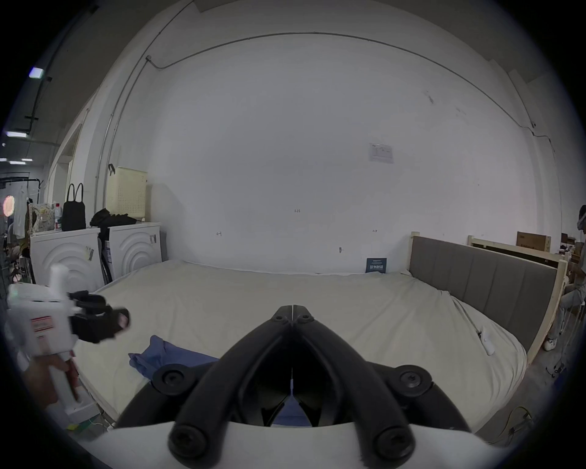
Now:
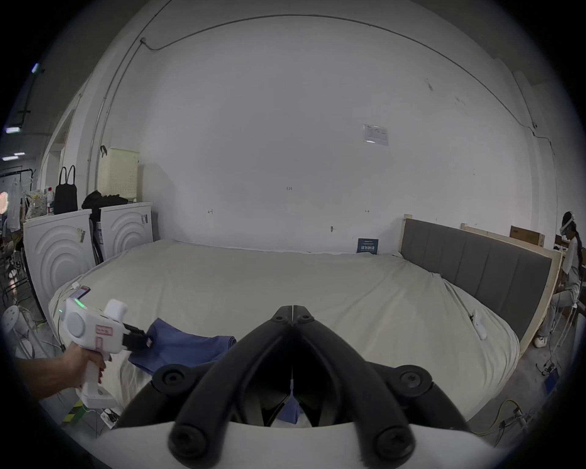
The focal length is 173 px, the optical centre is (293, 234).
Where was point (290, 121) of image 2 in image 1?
[296, 143]
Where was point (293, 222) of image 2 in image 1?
[301, 244]
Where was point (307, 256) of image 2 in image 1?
[316, 277]
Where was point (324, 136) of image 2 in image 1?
[330, 156]
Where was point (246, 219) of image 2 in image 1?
[254, 241]
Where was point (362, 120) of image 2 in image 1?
[366, 139]
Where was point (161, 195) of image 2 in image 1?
[169, 215]
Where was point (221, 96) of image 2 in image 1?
[227, 118]
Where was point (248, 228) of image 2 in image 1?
[257, 250]
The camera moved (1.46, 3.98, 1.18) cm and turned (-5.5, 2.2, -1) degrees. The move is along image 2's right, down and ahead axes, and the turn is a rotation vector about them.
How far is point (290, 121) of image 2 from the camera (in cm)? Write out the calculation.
Match in image 1: (296, 143)
Lens distortion: too large to triangulate
Depth ≈ 116.9 cm
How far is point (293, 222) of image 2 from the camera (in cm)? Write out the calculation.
Match in image 1: (301, 244)
Lens distortion: small
Corrected for the turn = (301, 244) rotated by (5.5, -2.2, 1) degrees = (294, 227)
Disparity in y = 227 - 222 = 5 px, too small to triangulate
Depth ≈ 131.2 cm
